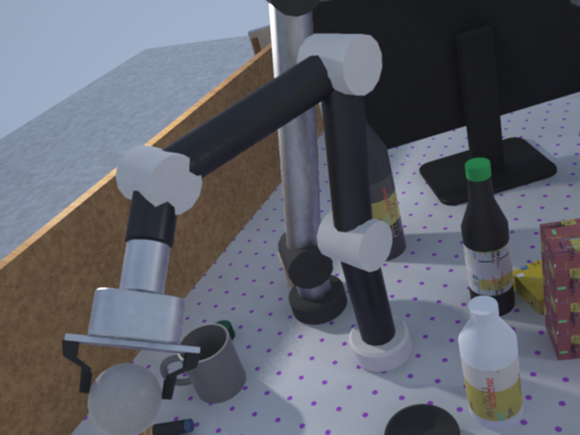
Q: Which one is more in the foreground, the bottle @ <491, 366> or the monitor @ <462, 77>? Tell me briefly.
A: The bottle is nearer.
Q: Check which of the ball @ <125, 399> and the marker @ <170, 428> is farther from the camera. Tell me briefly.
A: I think the marker.
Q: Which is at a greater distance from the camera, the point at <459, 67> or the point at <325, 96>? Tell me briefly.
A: It's the point at <459, 67>.
